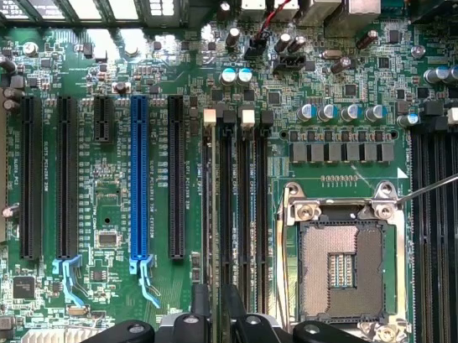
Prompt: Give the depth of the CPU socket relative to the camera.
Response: Around 19.1cm.

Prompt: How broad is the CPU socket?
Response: Around 4.9cm.

